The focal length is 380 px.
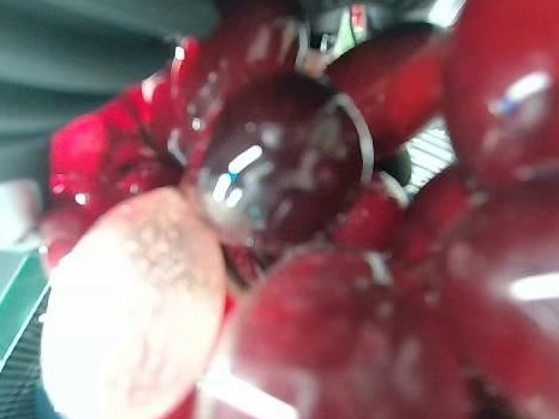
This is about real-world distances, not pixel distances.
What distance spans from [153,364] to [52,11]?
0.058 metres

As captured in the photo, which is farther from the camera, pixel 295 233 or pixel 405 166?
pixel 405 166

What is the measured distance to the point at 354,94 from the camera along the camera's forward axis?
3.17 inches

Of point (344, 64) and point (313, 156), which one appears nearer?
point (313, 156)

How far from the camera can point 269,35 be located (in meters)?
0.069

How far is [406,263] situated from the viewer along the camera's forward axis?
6.2 cm

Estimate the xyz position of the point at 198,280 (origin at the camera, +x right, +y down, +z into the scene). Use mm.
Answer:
(-16, 14, 72)

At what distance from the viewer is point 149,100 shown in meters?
0.090

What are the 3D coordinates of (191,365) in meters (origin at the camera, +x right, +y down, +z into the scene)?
(-0.017, 0.030, 0.072)

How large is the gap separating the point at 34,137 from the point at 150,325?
0.038 meters

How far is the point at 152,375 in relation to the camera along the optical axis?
6.8 centimetres

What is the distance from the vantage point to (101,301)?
0.067 m

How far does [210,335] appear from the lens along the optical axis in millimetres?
74

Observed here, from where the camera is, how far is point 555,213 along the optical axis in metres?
0.043

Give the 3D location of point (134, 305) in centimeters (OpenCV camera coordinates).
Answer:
(-2.6, 1.7, 6.7)

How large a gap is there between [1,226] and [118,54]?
0.047 m

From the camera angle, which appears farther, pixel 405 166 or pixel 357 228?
pixel 405 166

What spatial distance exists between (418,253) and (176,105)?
5.3cm

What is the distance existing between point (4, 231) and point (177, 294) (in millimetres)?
41

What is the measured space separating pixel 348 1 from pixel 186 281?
0.210 feet

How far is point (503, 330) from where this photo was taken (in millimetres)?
45
